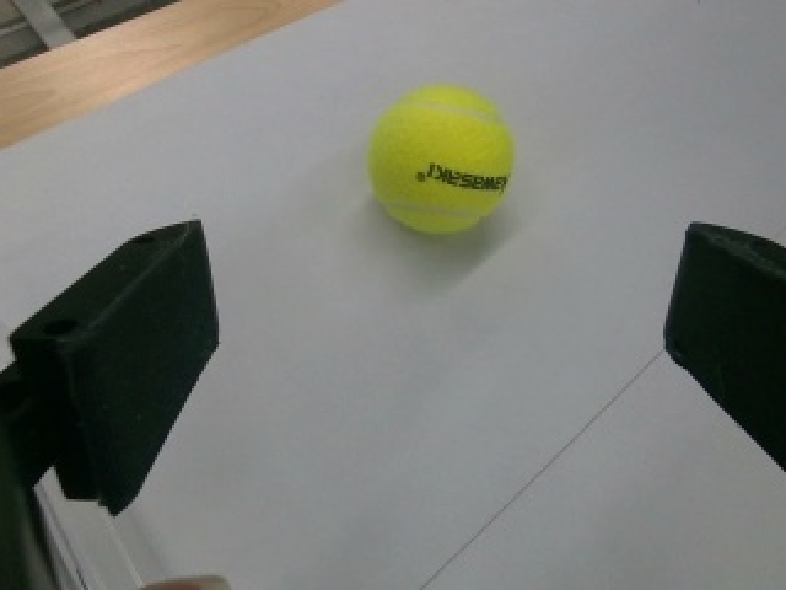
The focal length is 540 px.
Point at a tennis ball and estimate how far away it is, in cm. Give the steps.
Pixel: (443, 158)
Edge pixels: (442, 84), (442, 234)
Size in the image = 234 - 84 = 150 px
Actual size ~ 6.4 cm
Distance = focal length * actual size / size in the image = 540 * 6.4 / 150 = 23.0 cm
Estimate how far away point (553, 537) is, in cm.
19.8
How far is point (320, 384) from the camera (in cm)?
22.2
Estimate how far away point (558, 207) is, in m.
0.278
